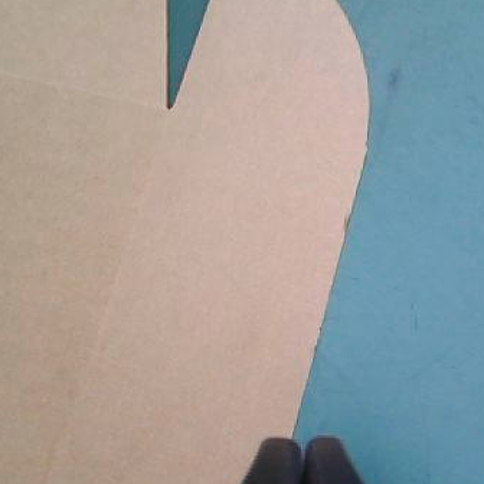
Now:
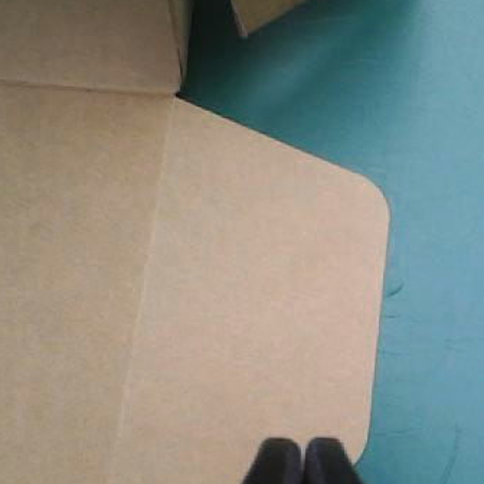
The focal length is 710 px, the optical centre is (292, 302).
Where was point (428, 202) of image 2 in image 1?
[355, 373]
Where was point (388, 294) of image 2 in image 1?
hidden
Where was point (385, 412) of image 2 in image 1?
out of view
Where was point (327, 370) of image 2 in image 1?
out of view
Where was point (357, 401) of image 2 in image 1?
out of view
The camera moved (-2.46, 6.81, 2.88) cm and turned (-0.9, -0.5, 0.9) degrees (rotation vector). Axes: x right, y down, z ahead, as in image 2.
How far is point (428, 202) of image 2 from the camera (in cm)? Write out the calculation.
Match in image 1: (355, 373)
Lens distortion: small
With the camera's turn undone = (355, 373) rotated by (0.9, 0.5, -0.9) degrees = (362, 361)
Disparity in y = 361 − 202 = 159 px
Pixels from centre = 361 − 302 = 59 px
Depth = (focal length × move down − pixels from centre × move ahead) ÷ disparity = (710 × 6.81 − 59 × 2.88) ÷ 159 = (4835.1 − 169.92) ÷ 159 = 4665.18 ÷ 159 = 29.3 cm
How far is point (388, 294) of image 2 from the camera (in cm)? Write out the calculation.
Match in image 1: hidden, so can't triangulate
Depth by eye ≈ 28.8 cm
